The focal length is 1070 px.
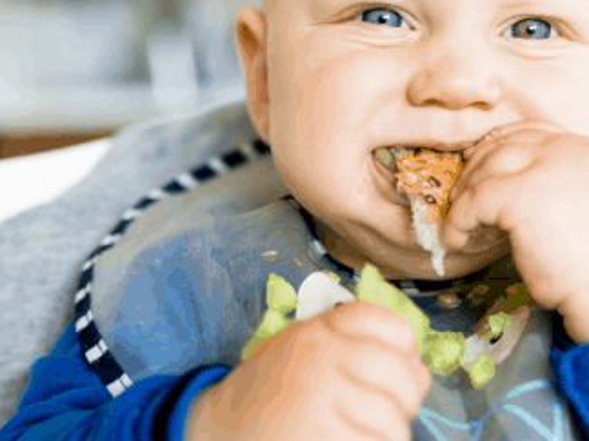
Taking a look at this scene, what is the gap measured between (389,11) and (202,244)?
0.53ft

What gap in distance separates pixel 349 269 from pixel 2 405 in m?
0.22

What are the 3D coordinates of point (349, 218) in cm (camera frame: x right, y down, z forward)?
(3, 0, 48)

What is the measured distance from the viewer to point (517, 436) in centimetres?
45

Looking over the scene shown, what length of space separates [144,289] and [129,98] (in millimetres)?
1563

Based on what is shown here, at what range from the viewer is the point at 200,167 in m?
0.70

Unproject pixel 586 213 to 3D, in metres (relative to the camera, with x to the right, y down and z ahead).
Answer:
(0.11, 0.00, 0.41)

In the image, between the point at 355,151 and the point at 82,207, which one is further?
the point at 82,207

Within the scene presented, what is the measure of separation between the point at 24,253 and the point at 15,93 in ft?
4.86

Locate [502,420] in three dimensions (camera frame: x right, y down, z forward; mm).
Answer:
(89, 86, 456)

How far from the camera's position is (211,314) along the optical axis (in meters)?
0.53

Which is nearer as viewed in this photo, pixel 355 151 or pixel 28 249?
pixel 355 151

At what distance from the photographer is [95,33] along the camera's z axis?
213 centimetres

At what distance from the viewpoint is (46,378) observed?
534mm

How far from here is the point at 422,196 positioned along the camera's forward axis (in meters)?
0.45

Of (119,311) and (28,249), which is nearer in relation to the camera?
(119,311)

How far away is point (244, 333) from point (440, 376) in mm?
102

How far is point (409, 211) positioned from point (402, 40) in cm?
7

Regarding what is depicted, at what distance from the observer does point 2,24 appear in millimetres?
2105

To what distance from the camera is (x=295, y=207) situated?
577mm

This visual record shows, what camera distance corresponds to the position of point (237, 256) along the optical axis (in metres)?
0.55
